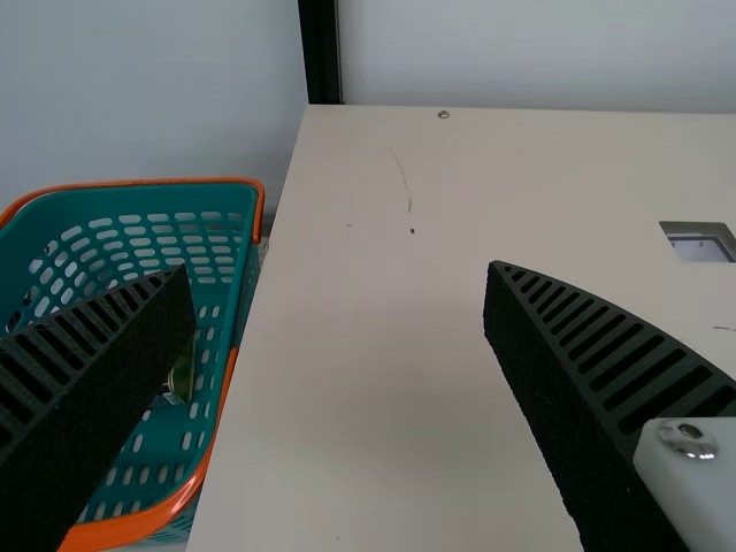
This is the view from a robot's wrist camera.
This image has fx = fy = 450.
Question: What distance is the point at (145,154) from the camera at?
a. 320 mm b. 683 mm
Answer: b

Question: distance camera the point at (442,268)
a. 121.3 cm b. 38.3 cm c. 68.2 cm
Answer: b

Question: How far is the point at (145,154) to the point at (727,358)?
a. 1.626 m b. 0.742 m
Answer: b

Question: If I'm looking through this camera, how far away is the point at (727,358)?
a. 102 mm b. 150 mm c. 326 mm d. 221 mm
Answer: c

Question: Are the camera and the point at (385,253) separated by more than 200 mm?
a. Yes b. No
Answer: a

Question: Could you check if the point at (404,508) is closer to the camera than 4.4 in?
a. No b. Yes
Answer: a

